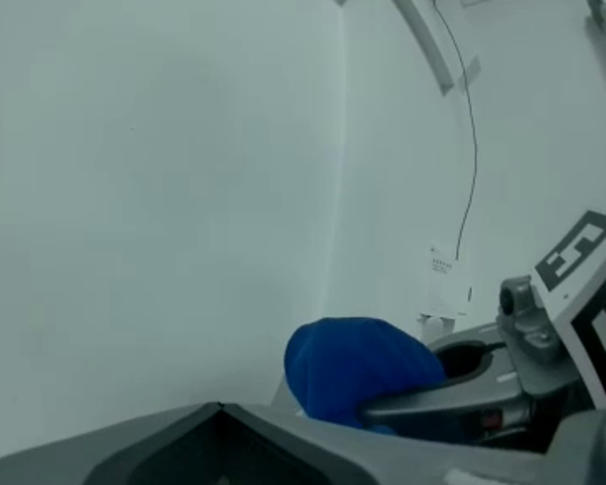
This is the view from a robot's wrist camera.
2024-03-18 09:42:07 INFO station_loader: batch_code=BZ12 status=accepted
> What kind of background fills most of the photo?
Most of the photo is filled by plain, pale walls or panels that meet at a faint corner line.
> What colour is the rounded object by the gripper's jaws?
Deep blue
> How far from the camera would you say pixel (289,281) is?
Around 45.2cm.
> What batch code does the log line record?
The log line records the batch code BZ12.
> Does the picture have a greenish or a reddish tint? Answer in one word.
Greenish
